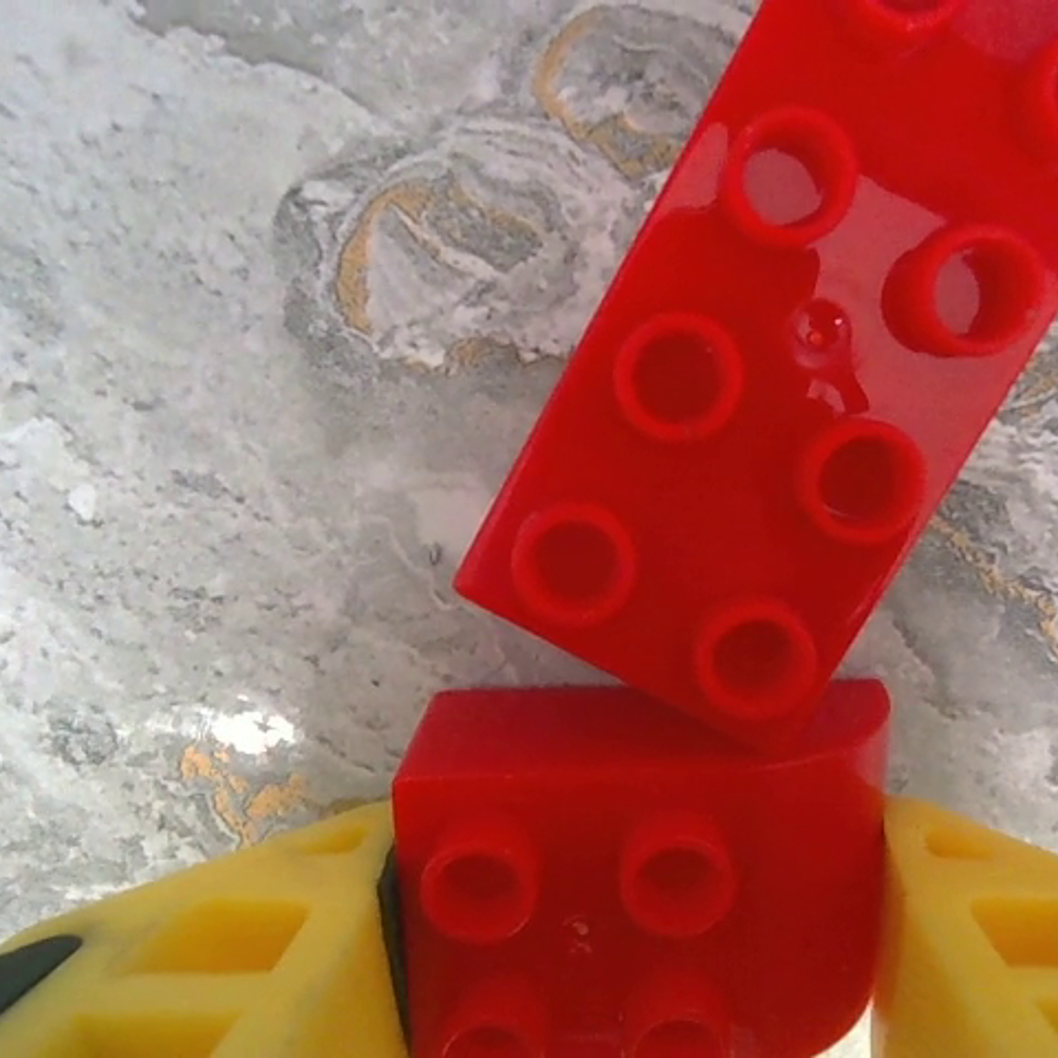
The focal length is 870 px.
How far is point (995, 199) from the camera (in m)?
0.063
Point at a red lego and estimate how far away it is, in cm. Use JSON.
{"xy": [895, 188], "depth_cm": 6.3}
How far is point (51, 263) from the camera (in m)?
0.083
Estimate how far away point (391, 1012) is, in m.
0.074
